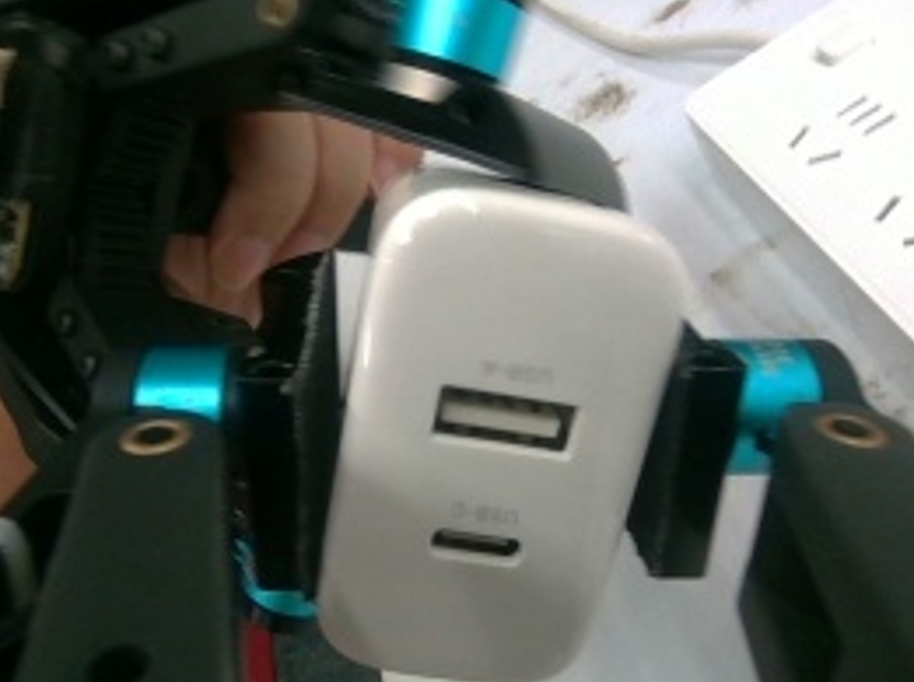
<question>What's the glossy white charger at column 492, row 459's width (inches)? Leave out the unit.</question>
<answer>1.3</answer>
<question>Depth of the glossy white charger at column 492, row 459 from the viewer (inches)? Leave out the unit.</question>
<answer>3.3</answer>
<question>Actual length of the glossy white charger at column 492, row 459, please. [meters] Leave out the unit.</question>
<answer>0.057</answer>
